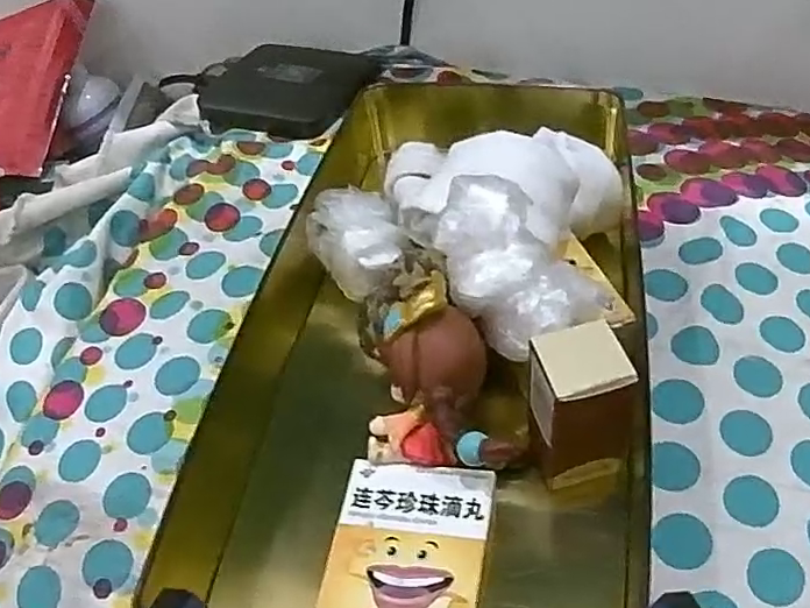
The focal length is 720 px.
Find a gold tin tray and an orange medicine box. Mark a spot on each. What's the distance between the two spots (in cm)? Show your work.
Gold tin tray: pixel (251, 509), depth ~ 28.0 cm
Orange medicine box: pixel (400, 587), depth ~ 22.0 cm
Gap in the image plane ~ 6.4 cm
Depth gap = 28.0 - 22.0 = 6.0 cm
Straight-line distance = sqrt(gap in the image plane**2 + depth gap**2) = sqrt(6.4**2 + 6.0**2) = 8.8 cm
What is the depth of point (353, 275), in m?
0.32
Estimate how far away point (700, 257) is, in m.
0.36
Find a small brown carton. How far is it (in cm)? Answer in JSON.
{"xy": [582, 377], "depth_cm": 22.7}
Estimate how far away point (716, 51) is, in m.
0.44
